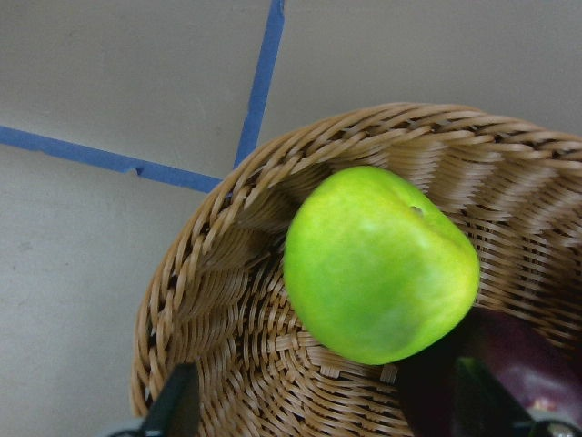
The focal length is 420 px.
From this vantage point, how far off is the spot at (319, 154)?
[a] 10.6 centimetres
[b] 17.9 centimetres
[b] 17.9 centimetres
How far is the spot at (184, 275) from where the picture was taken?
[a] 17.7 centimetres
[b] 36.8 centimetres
[a] 17.7 centimetres
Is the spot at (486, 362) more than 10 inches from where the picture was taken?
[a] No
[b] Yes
[a] No
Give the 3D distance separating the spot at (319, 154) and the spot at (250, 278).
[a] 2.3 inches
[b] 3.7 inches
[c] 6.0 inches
[b] 3.7 inches
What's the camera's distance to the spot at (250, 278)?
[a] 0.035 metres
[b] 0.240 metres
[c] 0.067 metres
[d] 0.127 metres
[b] 0.240 metres
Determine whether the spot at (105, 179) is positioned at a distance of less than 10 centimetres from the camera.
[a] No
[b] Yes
[a] No
